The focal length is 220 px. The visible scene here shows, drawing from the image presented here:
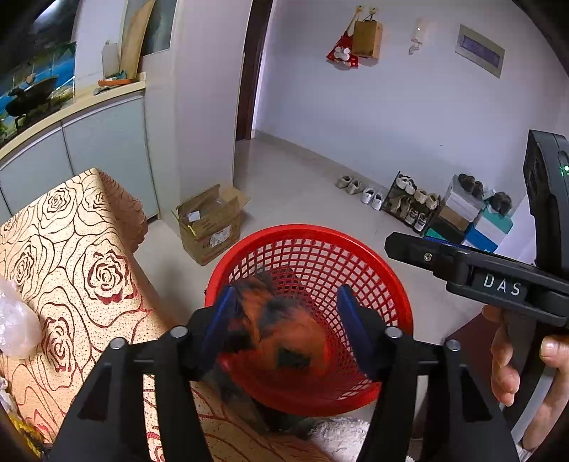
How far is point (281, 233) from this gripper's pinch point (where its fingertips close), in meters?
0.132

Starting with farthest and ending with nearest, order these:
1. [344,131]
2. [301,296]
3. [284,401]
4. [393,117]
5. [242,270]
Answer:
[344,131], [393,117], [301,296], [242,270], [284,401]

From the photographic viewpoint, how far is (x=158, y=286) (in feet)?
2.835

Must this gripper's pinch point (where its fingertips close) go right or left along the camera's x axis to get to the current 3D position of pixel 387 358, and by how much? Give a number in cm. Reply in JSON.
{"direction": "right", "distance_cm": 3.7}

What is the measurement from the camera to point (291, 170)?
5.875 ft

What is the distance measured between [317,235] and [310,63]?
1921 millimetres

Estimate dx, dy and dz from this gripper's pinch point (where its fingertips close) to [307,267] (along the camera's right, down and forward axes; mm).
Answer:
(32, 8, 167)

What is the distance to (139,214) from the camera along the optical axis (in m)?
0.466

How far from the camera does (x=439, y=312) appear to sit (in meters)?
1.002

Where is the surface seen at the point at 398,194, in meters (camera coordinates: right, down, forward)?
(0.856, -0.314, 1.462)

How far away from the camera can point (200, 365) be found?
0.062 metres

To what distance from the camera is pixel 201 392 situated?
117 millimetres

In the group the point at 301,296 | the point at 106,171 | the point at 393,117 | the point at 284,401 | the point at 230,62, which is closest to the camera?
the point at 284,401

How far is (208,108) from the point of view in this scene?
0.715 meters

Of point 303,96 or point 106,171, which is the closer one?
point 106,171

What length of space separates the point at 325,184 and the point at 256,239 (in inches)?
62.05

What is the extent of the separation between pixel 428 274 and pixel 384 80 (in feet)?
4.743

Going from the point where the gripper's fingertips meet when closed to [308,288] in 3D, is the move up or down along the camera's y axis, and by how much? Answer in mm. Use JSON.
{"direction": "down", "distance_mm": 44}

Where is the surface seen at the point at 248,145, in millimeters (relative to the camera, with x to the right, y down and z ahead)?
(-360, -916, 2057)

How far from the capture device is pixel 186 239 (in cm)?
93.9

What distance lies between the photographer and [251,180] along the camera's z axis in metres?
1.585

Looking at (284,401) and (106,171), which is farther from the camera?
(106,171)

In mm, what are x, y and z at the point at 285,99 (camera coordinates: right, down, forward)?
(8, -1307, 1811)

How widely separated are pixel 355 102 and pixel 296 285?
1722 mm

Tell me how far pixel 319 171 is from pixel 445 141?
44.13 inches

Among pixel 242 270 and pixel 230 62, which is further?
pixel 230 62

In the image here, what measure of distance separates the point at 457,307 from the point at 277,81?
238.0 cm
